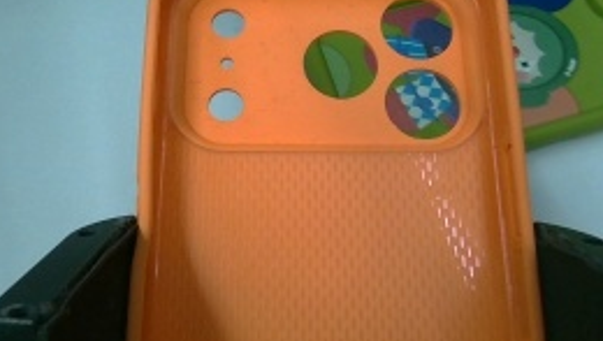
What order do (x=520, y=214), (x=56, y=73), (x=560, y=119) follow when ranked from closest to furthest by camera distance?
(x=520, y=214) → (x=560, y=119) → (x=56, y=73)

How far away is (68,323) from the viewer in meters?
0.06

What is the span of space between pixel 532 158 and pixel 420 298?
0.12 meters

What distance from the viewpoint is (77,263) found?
0.222ft

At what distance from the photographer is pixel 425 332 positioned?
86mm

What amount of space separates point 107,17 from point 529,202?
0.623 ft

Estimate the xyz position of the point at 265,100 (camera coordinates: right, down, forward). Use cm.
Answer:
(-0.7, -1.3, 9.8)

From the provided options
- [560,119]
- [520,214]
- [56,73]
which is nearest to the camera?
[520,214]

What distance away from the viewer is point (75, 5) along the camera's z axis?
219 millimetres

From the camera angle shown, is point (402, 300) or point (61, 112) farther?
point (61, 112)

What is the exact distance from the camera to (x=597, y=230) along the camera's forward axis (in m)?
0.17

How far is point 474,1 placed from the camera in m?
0.10

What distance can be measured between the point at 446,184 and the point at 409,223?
1.0 cm

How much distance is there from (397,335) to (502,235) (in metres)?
0.03

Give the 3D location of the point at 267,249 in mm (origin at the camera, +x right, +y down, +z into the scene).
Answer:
(-6, 14, 89)

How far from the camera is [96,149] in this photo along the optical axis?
0.19m

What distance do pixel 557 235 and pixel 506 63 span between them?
1.28 inches

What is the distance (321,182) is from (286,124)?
0.01 m

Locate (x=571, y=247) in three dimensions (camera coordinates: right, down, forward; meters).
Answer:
(0.041, 0.012, 0.078)

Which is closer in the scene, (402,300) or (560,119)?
(402,300)

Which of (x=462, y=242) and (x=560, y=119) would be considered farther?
(x=560, y=119)

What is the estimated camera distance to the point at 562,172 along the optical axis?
183mm

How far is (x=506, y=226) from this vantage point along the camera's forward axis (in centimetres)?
9.1
